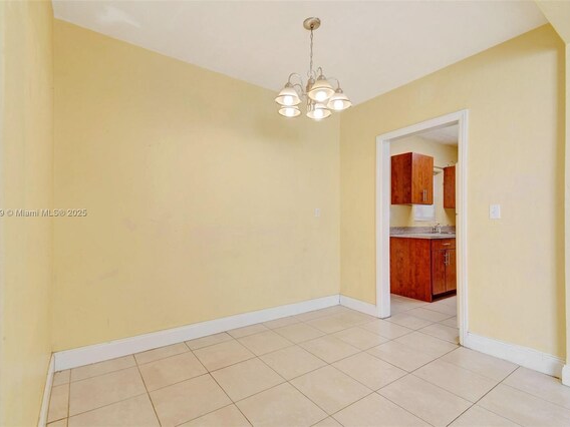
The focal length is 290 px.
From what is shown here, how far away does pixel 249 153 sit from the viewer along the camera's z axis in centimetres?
318

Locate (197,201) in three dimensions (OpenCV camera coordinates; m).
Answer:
(-0.87, -0.11, 2.82)

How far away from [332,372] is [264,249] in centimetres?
149

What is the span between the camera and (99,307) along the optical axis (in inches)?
91.4

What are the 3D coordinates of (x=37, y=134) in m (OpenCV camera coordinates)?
(-1.29, -0.41, 1.46)

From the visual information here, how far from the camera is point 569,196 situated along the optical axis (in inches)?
81.7

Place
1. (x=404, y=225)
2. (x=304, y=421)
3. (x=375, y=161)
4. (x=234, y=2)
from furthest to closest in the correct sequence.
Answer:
(x=404, y=225)
(x=375, y=161)
(x=234, y=2)
(x=304, y=421)

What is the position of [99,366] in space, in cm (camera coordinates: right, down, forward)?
(-147, 122, 224)

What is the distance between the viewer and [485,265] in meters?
2.59

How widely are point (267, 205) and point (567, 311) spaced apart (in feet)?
8.73

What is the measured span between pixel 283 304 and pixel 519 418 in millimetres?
2235

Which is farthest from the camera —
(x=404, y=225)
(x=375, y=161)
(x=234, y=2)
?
(x=404, y=225)

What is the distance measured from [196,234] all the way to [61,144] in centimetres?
129

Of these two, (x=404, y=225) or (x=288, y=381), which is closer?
(x=288, y=381)

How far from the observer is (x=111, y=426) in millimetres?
1609

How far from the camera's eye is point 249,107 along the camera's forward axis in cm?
318

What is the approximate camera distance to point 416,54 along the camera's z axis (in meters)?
2.67

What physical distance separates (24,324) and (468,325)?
3.19 metres

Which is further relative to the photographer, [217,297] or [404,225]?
[404,225]

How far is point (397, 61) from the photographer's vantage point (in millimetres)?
2785

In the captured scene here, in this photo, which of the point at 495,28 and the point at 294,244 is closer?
the point at 495,28

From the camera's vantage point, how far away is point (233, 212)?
3.05 metres

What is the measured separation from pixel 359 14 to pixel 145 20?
1.65 meters
